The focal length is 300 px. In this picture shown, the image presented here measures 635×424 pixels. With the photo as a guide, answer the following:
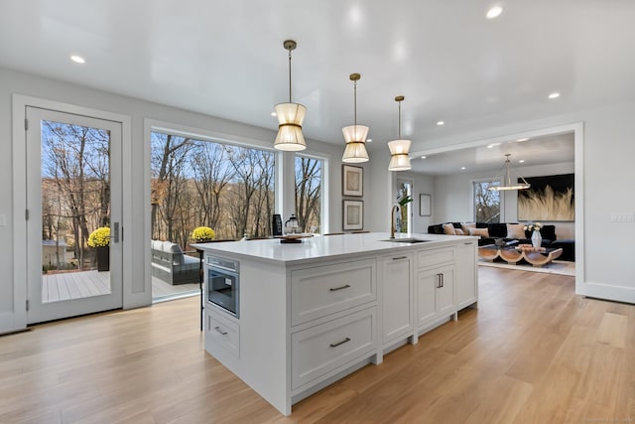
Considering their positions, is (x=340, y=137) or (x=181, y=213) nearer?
(x=181, y=213)

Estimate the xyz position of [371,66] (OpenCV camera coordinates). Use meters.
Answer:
(0.50, -1.36, 2.77)

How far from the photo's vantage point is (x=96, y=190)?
10.9ft

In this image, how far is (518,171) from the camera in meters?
8.75

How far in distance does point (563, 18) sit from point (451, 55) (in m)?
0.75

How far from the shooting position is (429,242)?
263 cm

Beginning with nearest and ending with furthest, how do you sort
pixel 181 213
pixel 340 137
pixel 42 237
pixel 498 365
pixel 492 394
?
1. pixel 492 394
2. pixel 498 365
3. pixel 42 237
4. pixel 181 213
5. pixel 340 137

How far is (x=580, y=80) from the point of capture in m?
3.09

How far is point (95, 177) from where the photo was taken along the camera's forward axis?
10.9ft

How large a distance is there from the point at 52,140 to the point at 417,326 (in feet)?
13.2

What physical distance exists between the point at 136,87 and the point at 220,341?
2841 millimetres

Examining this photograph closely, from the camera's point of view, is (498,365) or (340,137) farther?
(340,137)

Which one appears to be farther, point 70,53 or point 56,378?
point 70,53

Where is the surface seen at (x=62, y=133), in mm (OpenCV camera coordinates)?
(-2692, -826, 3129)

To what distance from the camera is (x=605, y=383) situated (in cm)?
190

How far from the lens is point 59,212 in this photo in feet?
10.2

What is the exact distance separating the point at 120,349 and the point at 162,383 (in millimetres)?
794

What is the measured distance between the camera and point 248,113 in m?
4.06

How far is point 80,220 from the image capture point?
3225 mm

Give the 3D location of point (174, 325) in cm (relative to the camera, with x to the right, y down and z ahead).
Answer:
(-143, 113, 297)

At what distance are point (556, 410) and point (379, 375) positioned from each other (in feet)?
3.19

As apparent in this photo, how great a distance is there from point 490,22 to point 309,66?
4.81ft

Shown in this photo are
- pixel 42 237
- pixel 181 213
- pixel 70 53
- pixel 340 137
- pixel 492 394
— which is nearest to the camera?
pixel 492 394
